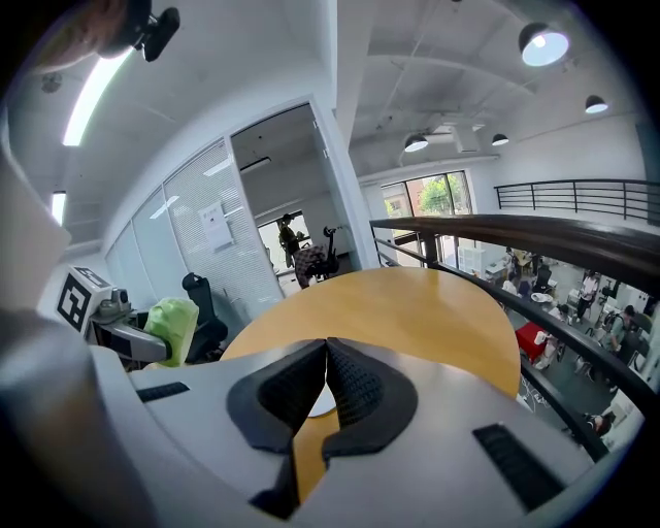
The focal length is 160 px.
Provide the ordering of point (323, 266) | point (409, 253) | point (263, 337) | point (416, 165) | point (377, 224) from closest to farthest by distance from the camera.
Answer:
point (263, 337)
point (409, 253)
point (377, 224)
point (323, 266)
point (416, 165)

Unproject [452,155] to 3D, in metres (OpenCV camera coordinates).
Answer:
(3.996, -3.522, 3.737)

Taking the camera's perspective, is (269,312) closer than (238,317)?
Yes

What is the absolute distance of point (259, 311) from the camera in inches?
64.20

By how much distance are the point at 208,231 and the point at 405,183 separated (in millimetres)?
5546

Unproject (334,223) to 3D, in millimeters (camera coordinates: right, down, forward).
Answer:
(119, -1164, 4565)

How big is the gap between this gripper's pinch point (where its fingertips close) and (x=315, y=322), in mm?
507

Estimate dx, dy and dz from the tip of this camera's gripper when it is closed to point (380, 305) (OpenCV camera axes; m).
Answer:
(0.187, 0.107, 0.436)

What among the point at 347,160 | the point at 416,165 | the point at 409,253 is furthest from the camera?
the point at 416,165

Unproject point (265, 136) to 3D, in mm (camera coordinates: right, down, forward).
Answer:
(-1405, -2714, 2681)

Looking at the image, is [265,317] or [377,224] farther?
[377,224]

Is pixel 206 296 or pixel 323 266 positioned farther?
pixel 323 266

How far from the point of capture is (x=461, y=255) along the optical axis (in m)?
4.33

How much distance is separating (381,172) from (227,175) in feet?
12.99

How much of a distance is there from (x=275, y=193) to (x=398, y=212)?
3.94 metres

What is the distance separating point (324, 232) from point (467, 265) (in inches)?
192.44

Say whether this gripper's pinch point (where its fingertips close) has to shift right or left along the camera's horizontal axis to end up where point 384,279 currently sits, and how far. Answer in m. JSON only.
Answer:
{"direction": "right", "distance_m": 0.272}

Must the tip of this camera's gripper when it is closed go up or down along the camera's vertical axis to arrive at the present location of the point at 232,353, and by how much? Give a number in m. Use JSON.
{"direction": "down", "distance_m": 0.307}

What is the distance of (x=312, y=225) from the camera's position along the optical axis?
4.59m

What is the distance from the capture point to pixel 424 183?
4.62 metres

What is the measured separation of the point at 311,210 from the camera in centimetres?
447.4

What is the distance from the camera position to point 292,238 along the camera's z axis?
3643mm

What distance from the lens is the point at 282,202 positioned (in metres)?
4.21

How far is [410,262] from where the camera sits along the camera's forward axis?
3737 millimetres

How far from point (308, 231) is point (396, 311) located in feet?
14.35

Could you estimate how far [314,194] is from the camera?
13.855 feet

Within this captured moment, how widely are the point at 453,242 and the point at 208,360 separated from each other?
683.7 cm
